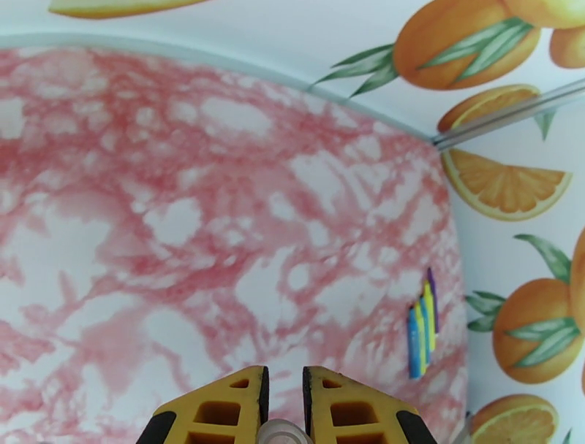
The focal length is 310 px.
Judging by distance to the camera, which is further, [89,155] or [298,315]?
[298,315]

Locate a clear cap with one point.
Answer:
(281,432)

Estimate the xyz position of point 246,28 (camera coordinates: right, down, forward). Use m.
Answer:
(-0.043, -0.217, 0.286)

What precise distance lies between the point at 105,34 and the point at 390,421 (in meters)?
0.352

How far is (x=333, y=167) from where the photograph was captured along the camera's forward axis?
1.249 feet

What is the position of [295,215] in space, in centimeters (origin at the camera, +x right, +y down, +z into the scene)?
(1.1, -1.1, 32.7)

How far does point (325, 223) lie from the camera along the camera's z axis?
0.353m

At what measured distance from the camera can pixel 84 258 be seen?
0.191 meters

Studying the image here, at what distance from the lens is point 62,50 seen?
0.623 feet

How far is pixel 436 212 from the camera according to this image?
22.10 inches

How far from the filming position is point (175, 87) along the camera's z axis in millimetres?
264

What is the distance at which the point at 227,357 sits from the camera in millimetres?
246

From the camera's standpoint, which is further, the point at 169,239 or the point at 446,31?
the point at 446,31

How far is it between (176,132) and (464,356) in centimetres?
69.8

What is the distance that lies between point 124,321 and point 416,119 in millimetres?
613

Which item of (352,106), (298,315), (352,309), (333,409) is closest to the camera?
(333,409)

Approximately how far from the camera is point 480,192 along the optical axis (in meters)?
0.619

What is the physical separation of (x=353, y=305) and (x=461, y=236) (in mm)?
467
